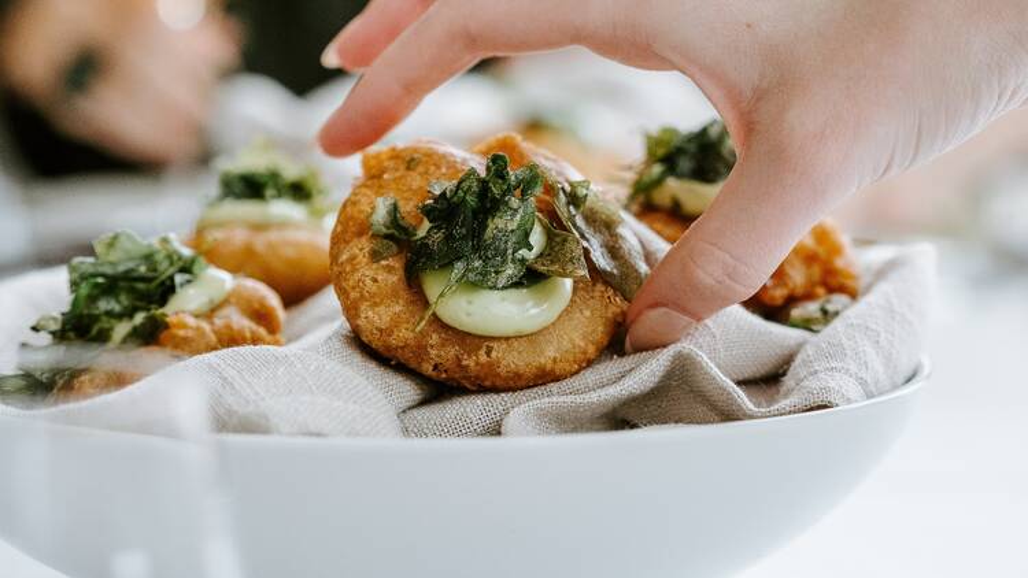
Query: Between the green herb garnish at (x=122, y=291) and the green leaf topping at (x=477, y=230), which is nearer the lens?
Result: The green leaf topping.
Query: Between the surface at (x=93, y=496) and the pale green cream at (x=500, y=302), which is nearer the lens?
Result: The surface at (x=93, y=496).
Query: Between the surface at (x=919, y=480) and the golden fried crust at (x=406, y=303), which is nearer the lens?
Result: The golden fried crust at (x=406, y=303).
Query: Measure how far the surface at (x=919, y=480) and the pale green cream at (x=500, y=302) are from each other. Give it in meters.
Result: 0.16 metres.
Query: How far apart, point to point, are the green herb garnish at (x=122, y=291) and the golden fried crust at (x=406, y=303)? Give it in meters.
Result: 0.09 metres.
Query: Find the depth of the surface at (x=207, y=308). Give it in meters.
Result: 0.41 metres.
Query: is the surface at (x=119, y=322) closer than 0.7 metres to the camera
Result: Yep.
